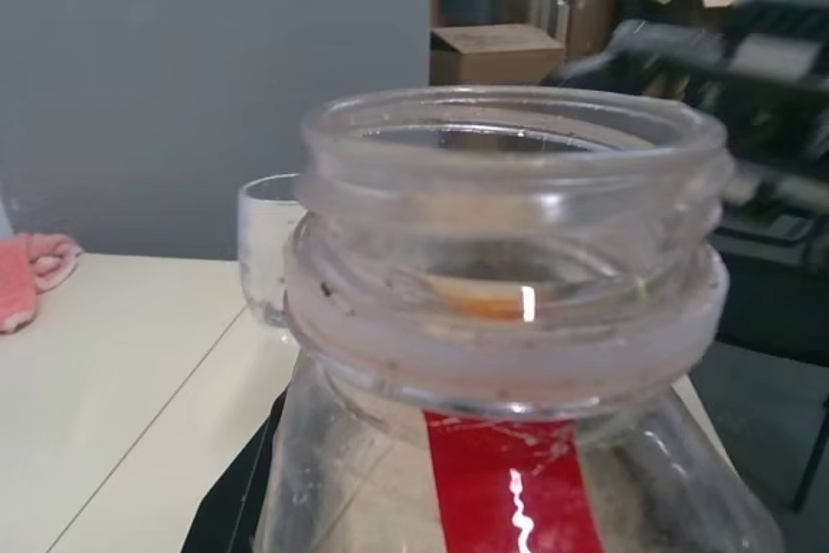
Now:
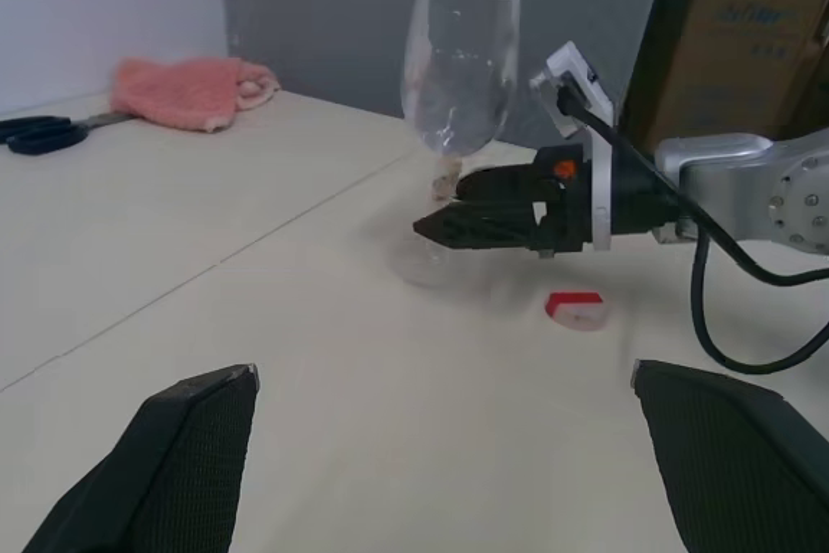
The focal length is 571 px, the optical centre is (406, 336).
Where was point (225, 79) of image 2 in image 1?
[15, 264]
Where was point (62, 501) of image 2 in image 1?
on the gripper
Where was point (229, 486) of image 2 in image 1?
on the gripper
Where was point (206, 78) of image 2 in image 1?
out of view
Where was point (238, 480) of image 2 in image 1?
on the gripper
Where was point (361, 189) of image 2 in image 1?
[210, 364]
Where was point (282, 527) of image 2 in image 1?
out of view
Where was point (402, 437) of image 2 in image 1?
out of view
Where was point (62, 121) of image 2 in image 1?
out of view
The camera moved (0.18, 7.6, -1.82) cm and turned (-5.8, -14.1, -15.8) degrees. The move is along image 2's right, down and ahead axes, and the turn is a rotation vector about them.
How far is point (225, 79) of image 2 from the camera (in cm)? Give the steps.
In image 1: (15, 264)
Lens distortion: too large to triangulate
Estimated depth ≈ 66.6 cm
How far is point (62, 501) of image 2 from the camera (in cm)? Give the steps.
In image 1: it moves with the camera, so can't triangulate
Estimated depth ≈ 6.3 cm
